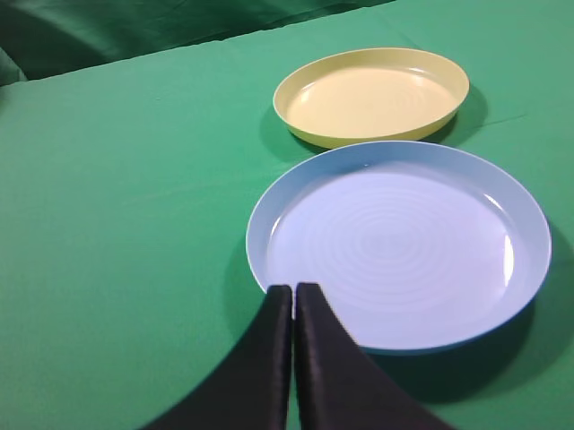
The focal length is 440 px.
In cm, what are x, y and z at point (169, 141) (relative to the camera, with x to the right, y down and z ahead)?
(-12.7, -6.5, 48.1)

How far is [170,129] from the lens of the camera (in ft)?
1.641

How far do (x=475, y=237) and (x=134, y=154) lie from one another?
343mm

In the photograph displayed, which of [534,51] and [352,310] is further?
[534,51]

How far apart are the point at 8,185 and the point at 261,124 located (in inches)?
10.53

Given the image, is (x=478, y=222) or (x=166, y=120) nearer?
(x=478, y=222)

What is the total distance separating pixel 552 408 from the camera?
22.3cm

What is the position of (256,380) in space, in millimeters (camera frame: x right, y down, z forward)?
(-5, 30, 73)

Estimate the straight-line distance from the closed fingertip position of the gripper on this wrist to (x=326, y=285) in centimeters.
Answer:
18.3

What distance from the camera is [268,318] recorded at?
0.312 ft

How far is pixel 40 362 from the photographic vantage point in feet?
0.948

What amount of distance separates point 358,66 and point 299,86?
82 millimetres

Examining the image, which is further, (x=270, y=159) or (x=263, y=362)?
(x=270, y=159)

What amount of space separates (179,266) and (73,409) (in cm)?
11.3

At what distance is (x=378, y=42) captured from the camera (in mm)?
597

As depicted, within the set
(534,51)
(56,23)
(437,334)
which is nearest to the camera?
(437,334)

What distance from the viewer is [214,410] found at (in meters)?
0.064

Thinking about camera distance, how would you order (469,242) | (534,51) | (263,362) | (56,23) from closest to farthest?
1. (263,362)
2. (469,242)
3. (534,51)
4. (56,23)

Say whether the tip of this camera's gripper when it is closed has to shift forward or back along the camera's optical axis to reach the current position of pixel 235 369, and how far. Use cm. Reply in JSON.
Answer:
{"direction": "back", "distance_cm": 4.4}

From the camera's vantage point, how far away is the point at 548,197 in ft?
1.096

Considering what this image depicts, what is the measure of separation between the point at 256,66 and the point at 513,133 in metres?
0.338

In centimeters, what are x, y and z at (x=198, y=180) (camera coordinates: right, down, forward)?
(-8.4, -1.9, 41.8)

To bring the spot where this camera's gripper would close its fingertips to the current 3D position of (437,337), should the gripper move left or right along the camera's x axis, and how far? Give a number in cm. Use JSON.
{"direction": "right", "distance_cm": 8.2}

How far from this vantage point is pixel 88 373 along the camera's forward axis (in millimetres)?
277

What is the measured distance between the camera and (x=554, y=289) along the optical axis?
27.5 cm

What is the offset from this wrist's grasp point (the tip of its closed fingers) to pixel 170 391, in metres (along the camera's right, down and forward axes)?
(-0.070, 0.080, 0.138)

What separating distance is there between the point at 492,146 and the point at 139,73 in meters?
0.481
